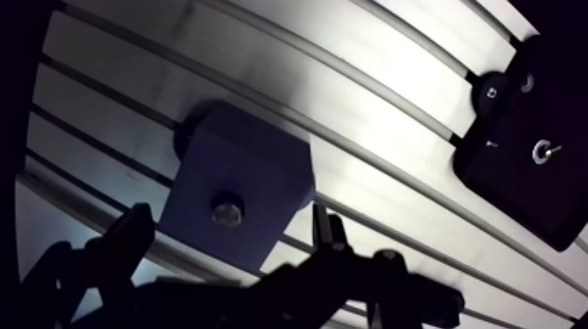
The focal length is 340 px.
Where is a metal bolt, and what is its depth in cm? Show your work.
Location: (225, 212)
Endpoints: (213, 214), (241, 214)
Size in pixels = 241 - 213 = 28 px
Physical size: about 1.7 cm
Distance = focal length * physical size / size in pixels = 340 * 1.7 / 28 = 20.6 cm
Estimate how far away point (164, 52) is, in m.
0.234
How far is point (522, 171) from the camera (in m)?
0.255
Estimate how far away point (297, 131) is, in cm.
25.1
